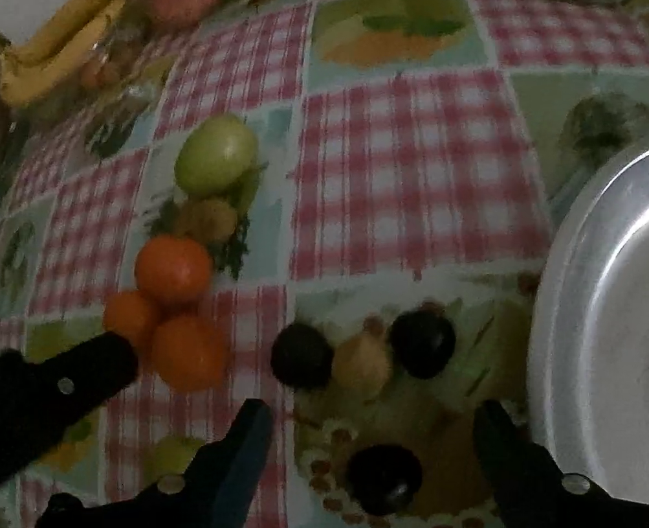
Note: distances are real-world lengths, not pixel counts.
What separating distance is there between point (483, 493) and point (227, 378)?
12.7cm

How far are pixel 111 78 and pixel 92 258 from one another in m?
0.219

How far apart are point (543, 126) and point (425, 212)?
8.3cm

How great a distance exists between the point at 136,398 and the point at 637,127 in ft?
1.045

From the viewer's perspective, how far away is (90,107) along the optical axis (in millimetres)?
348

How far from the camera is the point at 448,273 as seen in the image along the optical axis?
167 millimetres

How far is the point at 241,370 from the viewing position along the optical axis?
0.182m

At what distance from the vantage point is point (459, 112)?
0.196m

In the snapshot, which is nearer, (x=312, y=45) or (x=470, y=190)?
(x=470, y=190)

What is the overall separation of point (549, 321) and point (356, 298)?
0.280 ft

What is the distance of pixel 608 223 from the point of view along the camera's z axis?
0.132 metres

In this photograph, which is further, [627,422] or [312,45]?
[312,45]

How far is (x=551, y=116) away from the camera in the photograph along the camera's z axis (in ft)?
0.584

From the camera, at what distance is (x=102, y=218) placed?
264 millimetres

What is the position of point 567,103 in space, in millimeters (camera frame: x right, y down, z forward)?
(130, -93, 178)

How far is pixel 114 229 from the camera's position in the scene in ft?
0.833

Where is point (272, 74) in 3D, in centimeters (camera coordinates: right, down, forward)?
(-3.9, -13.2, 25.4)

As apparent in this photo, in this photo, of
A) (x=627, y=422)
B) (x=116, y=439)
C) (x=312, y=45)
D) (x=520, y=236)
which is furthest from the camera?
(x=312, y=45)

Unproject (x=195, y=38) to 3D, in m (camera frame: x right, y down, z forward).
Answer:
(-0.127, -0.216, 0.322)

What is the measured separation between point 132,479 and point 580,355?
0.232m

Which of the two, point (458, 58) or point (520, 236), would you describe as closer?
point (520, 236)

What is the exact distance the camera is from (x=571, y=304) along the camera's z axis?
0.412 ft

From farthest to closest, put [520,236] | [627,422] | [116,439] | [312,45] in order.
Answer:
[312,45], [116,439], [520,236], [627,422]
